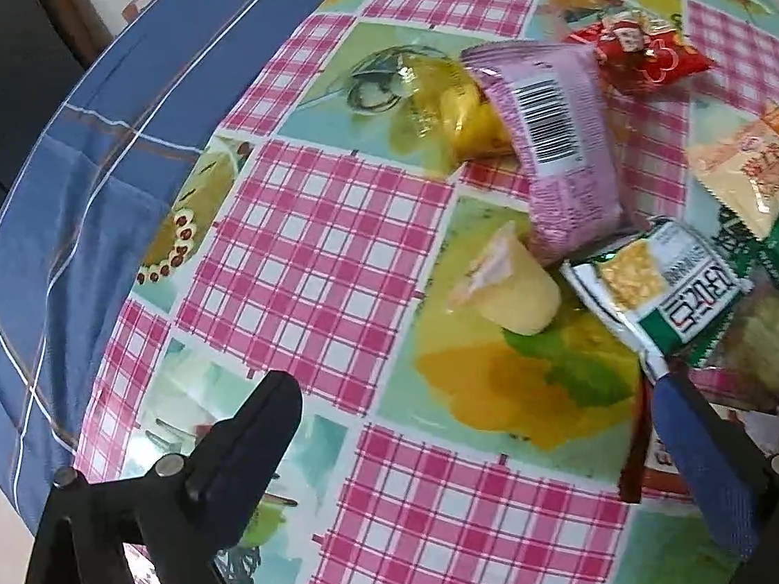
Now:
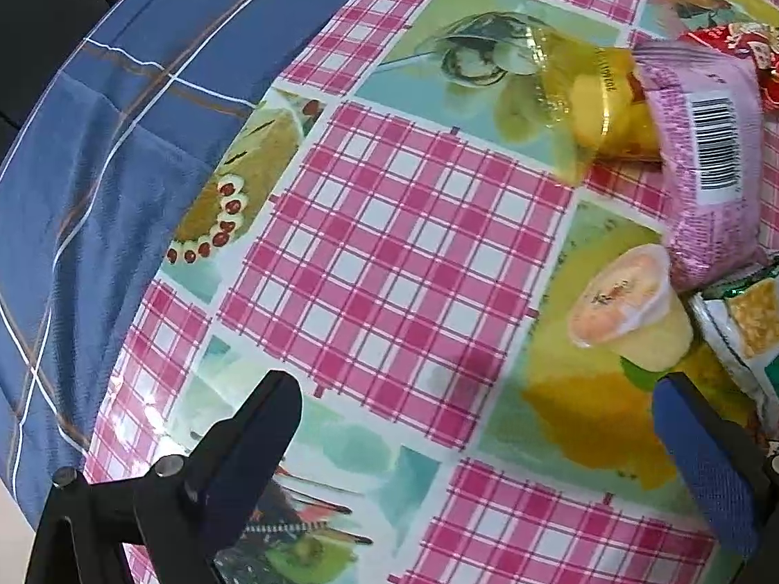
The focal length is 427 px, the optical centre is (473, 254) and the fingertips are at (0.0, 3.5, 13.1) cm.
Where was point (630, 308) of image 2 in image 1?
[480, 274]
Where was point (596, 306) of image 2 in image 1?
[465, 280]
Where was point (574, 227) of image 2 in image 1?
[454, 219]
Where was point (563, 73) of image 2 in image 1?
[434, 89]
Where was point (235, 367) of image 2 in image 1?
[189, 361]
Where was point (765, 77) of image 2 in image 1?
[638, 59]
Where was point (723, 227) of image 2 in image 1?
[571, 195]
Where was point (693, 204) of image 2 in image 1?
[535, 178]
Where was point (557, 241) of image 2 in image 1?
[439, 233]
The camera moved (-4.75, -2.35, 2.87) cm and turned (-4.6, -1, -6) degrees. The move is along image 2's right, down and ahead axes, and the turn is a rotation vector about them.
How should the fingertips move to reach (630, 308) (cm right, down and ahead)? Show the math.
In image 1: (480, 274)
Lens distortion: small
Without the rotation = (480, 274) rotated by (4.6, 1, 6) degrees = (487, 241)
Shift in x = 487 - 630 = -143 px
Pixels from centre = 487 - 473 = 14 px
Depth = (focal length * move right - pixels from centre * move ahead) / shift = (427 * (-4.75) - 14 * 2.87) / (-143) = (-2028.25 - 40.18) / (-143) = -2068.43 / (-143) = 14.5 cm
Right of the camera: about 5.6 cm
Down from the camera: about 1.9 cm
Offset = (right, down, depth) - fingertips = (5.6, 1.9, 14.5) - (0.0, 3.5, 13.1) = (5.6, -1.6, 1.4) cm
Would closing now pinch that exact spot? no
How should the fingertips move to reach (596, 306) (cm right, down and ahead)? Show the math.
In image 1: (465, 280)
Lens distortion: small
Without the rotation = (465, 280) rotated by (4.6, 1, 6) degrees = (472, 245)
Shift in x = 472 - 596 = -124 px
Pixels from centre = 472 - 473 = -1 px
Depth = (focal length * move right - pixels from centre * move ahead) / shift = (427 * (-4.75) - (-1) * 2.87) / (-124) = (-2028.25 - (-2.87)) / (-124) = -2025.38 / (-124) = 16.3 cm
Right of the camera: about 4.9 cm
Down from the camera: about 2.1 cm
Offset = (right, down, depth) - fingertips = (4.9, 2.1, 16.3) - (0.0, 3.5, 13.1) = (4.9, -1.4, 3.2) cm
Would closing now pinch that exact spot? no
